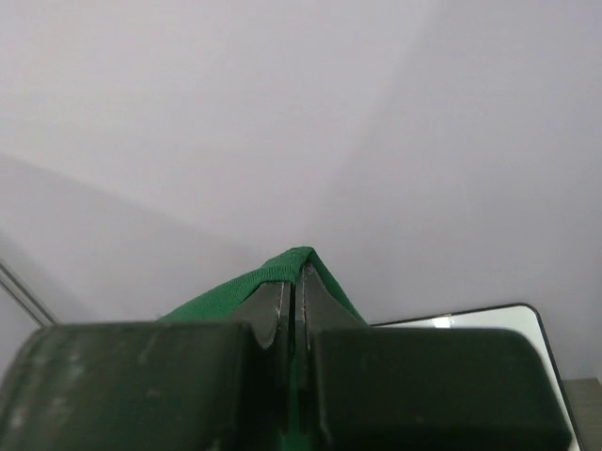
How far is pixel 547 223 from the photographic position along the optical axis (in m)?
0.52

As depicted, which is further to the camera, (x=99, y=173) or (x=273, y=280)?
(x=99, y=173)

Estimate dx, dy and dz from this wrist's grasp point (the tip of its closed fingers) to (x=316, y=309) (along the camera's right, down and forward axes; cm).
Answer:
(0.6, 0.3, -5.7)

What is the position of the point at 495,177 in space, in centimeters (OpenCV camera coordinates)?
(26.3, -6.6, 49.9)

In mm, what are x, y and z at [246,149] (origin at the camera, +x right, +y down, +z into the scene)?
(-83, -112, 550)

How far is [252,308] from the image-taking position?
9.3cm

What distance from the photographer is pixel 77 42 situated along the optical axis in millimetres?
517

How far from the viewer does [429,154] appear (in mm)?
501

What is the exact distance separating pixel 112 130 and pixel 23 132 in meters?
0.17

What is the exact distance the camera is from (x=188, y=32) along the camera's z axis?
1.572 feet

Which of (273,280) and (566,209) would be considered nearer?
(273,280)

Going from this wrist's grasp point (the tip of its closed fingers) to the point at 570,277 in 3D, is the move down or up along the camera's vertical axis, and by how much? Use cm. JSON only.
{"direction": "down", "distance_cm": 6.3}

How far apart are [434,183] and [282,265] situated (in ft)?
1.42

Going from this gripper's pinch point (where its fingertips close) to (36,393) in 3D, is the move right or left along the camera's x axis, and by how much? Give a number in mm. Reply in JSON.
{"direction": "left", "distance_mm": 20}

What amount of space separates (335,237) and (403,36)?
11.98 inches

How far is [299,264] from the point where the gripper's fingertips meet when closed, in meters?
0.01

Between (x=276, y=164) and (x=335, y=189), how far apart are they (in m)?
0.10

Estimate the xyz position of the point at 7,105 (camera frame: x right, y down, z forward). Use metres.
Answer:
(-0.478, -0.194, 0.592)

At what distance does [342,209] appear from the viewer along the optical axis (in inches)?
22.56

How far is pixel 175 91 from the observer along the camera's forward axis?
0.53 m

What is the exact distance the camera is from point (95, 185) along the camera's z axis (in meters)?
0.64

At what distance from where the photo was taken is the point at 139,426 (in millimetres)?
30

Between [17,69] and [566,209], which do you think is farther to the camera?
[17,69]

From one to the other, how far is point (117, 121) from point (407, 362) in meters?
0.64

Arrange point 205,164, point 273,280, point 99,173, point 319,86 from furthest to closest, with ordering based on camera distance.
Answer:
point 99,173 → point 205,164 → point 319,86 → point 273,280

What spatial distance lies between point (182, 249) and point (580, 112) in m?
0.63

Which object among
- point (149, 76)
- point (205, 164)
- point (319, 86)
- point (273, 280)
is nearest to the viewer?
point (273, 280)
